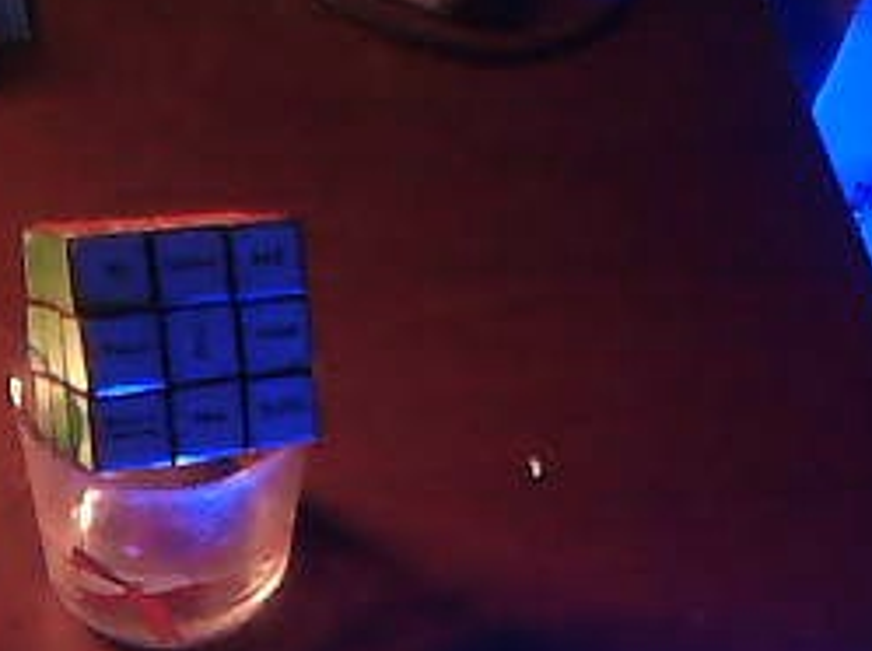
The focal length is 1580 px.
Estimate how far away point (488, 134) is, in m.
0.637
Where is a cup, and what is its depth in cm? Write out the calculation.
Position in the image: (169, 554)
Edge pixels: (38, 526), (289, 554)
Span in the image = sqrt((289 - 38)^2 + (554 - 526)^2) = 253 px
Physical span: about 7.2 cm
Depth = focal length * physical span / span in the image = 1580 * 7.2 / 253 = 45.0 cm
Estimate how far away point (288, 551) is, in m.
0.510
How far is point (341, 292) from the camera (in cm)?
57.7
